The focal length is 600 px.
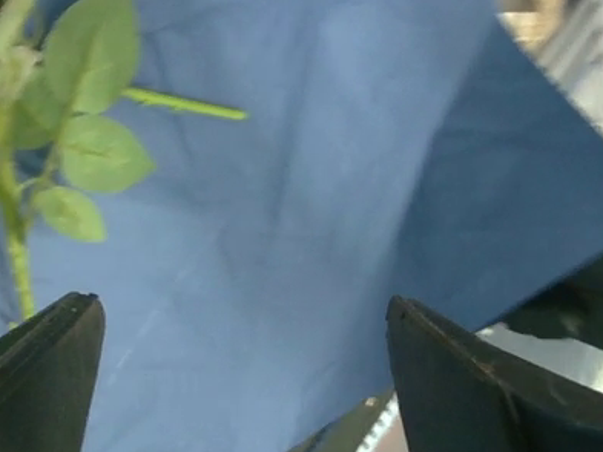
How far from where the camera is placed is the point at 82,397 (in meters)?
0.127

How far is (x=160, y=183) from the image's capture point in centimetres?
29.8

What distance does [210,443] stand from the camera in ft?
1.170

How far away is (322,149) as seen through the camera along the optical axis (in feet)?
1.222

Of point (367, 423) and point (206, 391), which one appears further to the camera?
point (367, 423)

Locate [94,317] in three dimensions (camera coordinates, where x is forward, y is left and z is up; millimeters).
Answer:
(138, 49, -22)

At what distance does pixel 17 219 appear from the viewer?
0.755 ft

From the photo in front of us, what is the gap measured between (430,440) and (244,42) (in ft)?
0.817

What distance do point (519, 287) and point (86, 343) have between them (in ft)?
1.028

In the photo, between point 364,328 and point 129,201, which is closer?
point 129,201

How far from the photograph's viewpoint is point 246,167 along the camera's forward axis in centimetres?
33.4

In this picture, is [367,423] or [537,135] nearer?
[537,135]

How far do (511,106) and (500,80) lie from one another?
0.021 meters

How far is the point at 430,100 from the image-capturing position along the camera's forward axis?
0.415 metres

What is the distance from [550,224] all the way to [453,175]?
0.068 m

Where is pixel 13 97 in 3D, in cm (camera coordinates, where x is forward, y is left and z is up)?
(21.9, 10.8, 4.9)

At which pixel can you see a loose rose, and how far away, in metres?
(2, 204), 0.227 metres

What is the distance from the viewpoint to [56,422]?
0.109 meters
